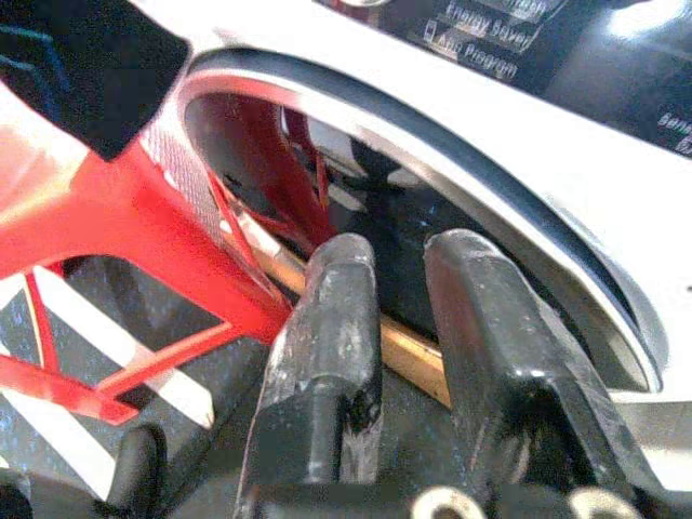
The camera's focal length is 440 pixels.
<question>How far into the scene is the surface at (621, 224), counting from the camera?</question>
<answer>19.1 cm</answer>
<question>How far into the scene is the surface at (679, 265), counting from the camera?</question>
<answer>19.2 cm</answer>
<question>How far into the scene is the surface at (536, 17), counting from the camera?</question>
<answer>14.6 cm</answer>
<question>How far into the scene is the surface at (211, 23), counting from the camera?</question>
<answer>26.6 cm</answer>
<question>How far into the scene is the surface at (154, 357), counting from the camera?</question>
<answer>55.1 cm</answer>
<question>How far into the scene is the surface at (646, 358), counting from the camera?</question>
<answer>24.1 cm</answer>
